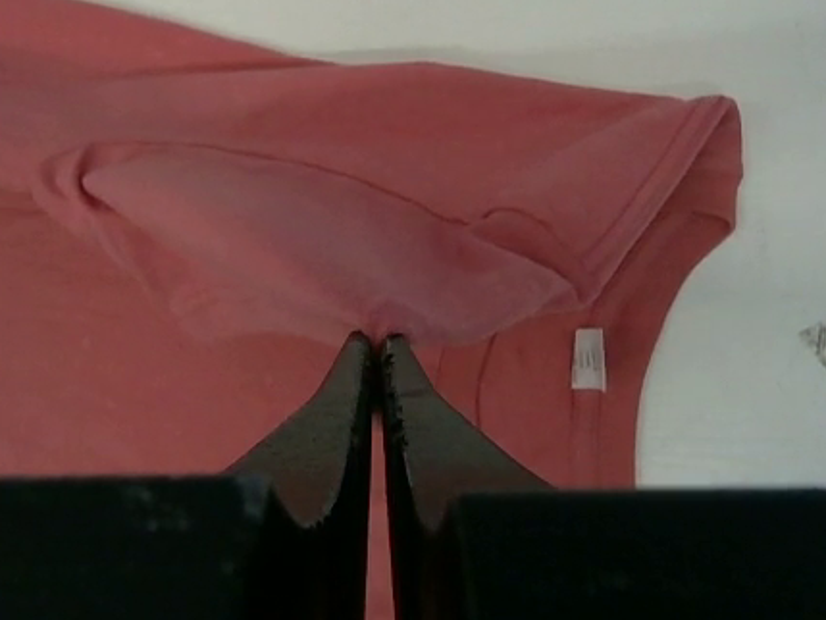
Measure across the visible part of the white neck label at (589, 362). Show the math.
Actual size ≈ 2.8 cm
Opposite edges: (589, 328), (589, 389)
Size in the image = 389 - 328 = 61 px
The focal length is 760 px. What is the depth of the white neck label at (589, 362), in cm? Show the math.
Depth = focal length × actual size / size in the image = 760 × 2.8 / 61 = 34.9 cm
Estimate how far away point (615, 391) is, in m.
0.34
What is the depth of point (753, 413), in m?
0.32
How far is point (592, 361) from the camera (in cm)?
33.6
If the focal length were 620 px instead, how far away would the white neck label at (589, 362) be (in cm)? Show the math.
Depth = focal length × actual size / size in the image = 620 × 2.8 / 61 = 28.5 cm
